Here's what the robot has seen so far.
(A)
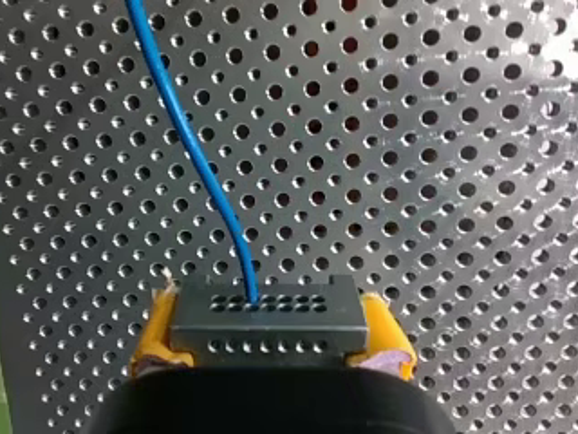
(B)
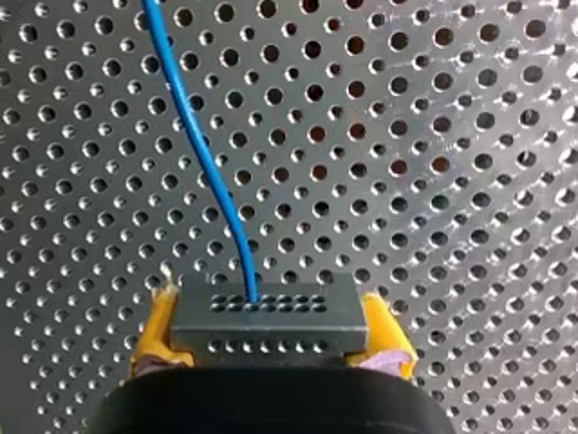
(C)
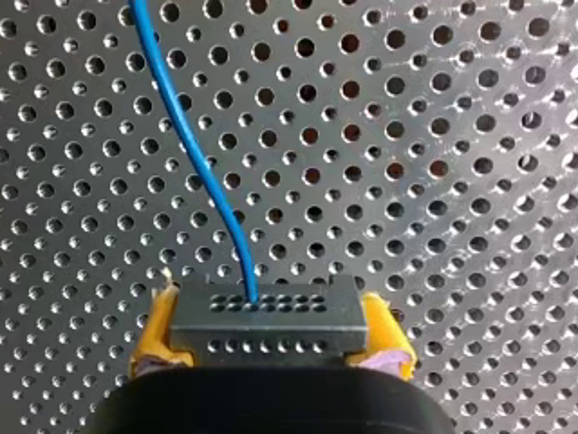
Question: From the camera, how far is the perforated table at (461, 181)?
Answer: Somewhere near 271 millimetres.

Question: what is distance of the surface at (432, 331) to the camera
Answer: That's 297 millimetres.

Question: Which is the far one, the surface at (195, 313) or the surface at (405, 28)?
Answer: The surface at (405, 28) is the more distant one.

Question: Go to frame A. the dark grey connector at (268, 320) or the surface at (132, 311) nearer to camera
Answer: the dark grey connector at (268, 320)

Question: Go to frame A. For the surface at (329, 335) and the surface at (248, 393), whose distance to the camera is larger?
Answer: That's the surface at (329, 335).

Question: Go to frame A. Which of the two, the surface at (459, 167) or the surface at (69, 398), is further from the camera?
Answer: The surface at (69, 398) sits farther back.

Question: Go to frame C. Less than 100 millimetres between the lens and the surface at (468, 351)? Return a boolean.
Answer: false

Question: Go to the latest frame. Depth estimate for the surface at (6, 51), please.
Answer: Around 260 millimetres.

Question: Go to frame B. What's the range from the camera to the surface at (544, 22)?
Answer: About 254 millimetres from the camera.

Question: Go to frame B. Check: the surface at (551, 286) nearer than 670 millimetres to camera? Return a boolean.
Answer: true

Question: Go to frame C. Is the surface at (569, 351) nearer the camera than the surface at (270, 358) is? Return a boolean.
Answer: false

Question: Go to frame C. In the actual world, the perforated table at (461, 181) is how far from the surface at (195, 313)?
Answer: Best guess: 193 millimetres.

